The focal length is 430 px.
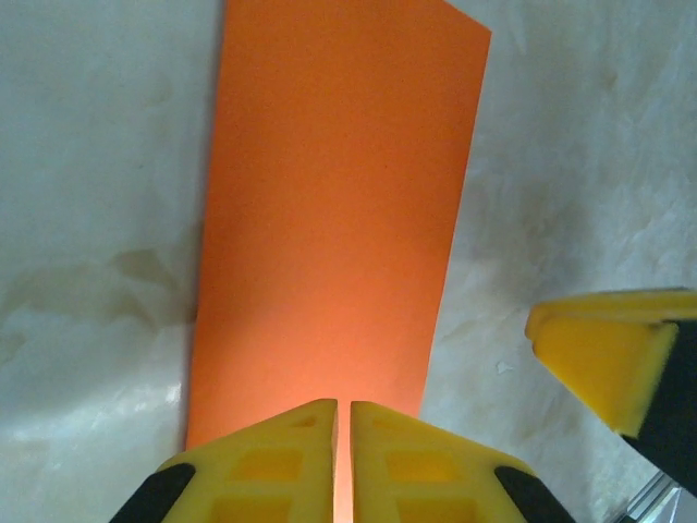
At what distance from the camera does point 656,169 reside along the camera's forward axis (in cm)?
27.6

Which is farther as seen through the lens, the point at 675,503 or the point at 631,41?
the point at 675,503

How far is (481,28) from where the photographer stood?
5.87 inches

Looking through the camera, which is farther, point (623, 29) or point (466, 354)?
point (623, 29)

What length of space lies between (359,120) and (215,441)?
0.095m

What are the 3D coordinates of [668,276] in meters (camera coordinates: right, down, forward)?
(0.263, 0.009, 0.341)

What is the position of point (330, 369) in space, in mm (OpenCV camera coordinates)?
(-4, 35, 142)

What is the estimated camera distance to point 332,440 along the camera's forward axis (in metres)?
0.074

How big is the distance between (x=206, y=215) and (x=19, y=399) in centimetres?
5.6

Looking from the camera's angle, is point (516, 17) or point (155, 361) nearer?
point (155, 361)

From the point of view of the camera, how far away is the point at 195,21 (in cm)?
9.4

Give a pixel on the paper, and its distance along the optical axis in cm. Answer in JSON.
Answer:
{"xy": [337, 207], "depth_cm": 12.9}

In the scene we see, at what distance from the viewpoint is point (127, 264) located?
0.318 ft

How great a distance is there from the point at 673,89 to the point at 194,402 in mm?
322

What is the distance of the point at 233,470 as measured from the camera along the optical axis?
6.5cm

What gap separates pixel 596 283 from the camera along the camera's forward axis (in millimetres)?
258

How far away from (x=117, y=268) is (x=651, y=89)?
0.292 meters

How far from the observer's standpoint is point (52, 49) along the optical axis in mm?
81
